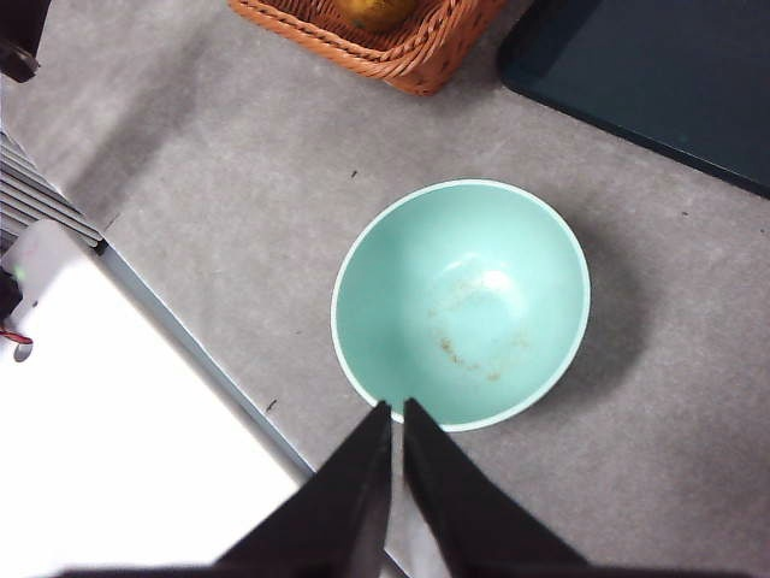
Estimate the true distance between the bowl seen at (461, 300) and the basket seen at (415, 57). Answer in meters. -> About 0.135 m.
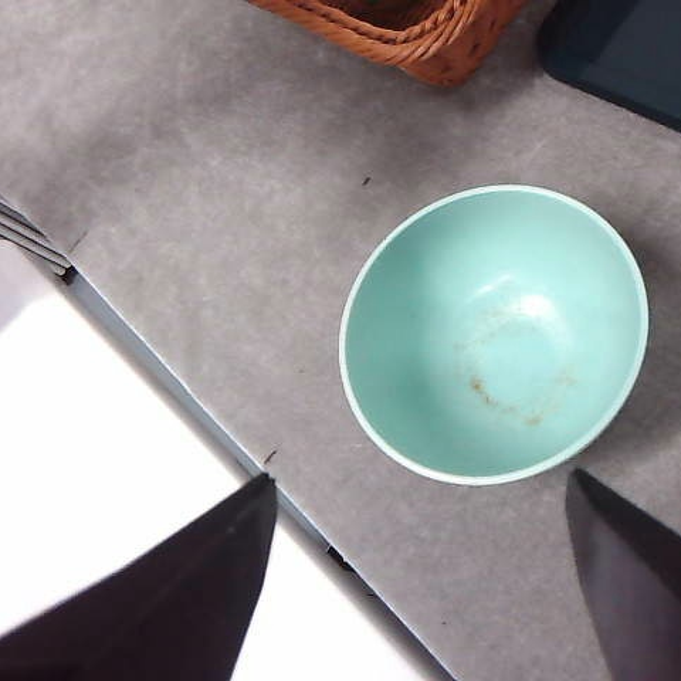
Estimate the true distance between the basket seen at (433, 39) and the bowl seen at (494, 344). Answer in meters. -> About 0.141 m.
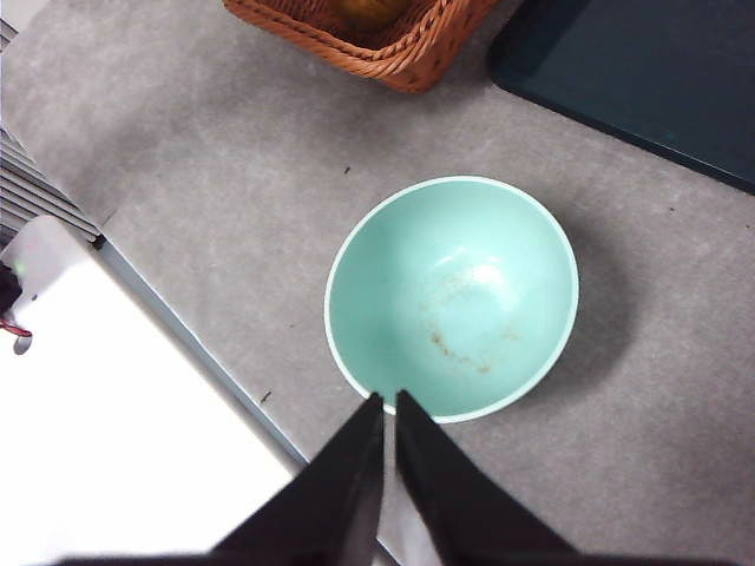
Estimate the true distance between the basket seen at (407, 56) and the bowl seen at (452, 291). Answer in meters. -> About 0.134 m.
